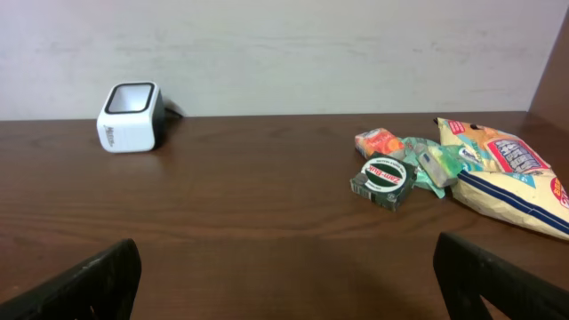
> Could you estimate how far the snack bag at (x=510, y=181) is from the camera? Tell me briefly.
From the lens, the snack bag at (x=510, y=181) is about 319 mm away.
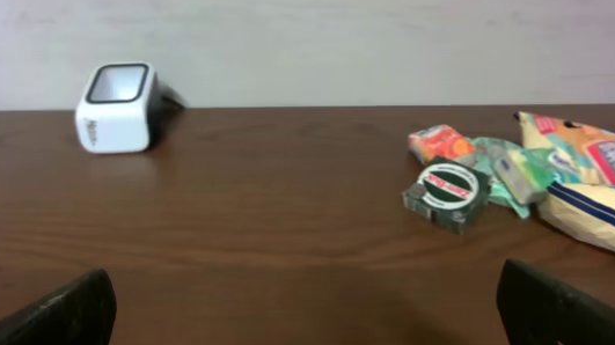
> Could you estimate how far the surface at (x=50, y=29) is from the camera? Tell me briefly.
From the lens, the surface at (x=50, y=29) is about 547 mm away.
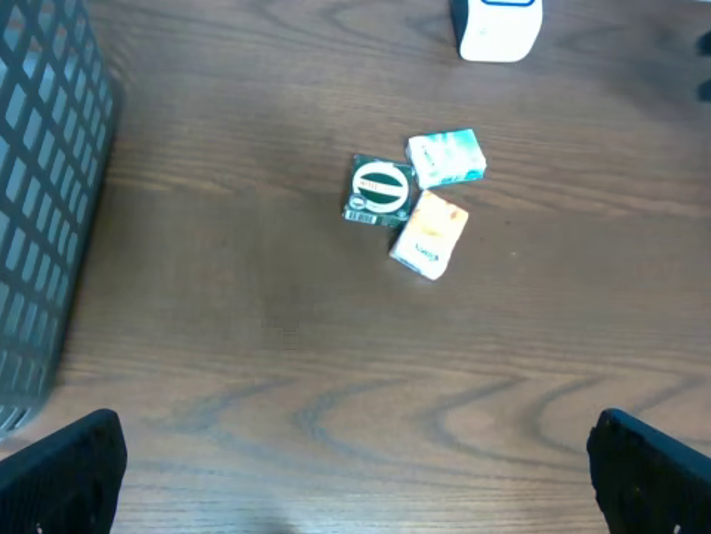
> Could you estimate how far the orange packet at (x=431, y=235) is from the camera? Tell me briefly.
From the lens, the orange packet at (x=431, y=235) is about 463 mm away.
